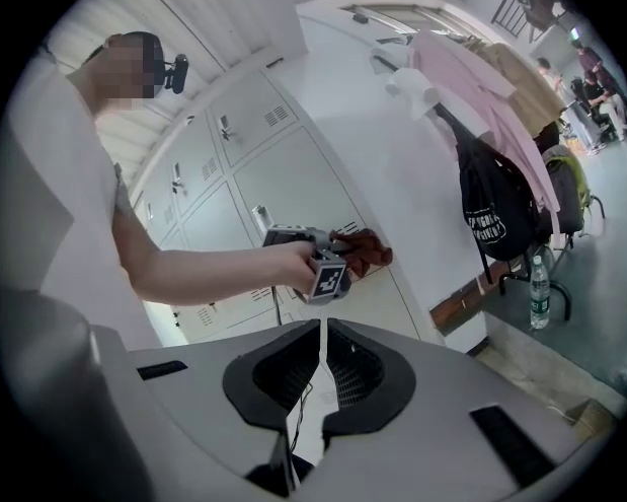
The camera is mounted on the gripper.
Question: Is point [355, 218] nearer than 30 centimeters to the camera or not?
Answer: Nope

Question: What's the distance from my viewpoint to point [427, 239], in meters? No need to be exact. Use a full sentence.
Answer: Point [427, 239] has a depth from the camera of 0.68 meters.

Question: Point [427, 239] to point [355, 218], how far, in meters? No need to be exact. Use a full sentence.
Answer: From point [427, 239] to point [355, 218] it is 0.59 meters.

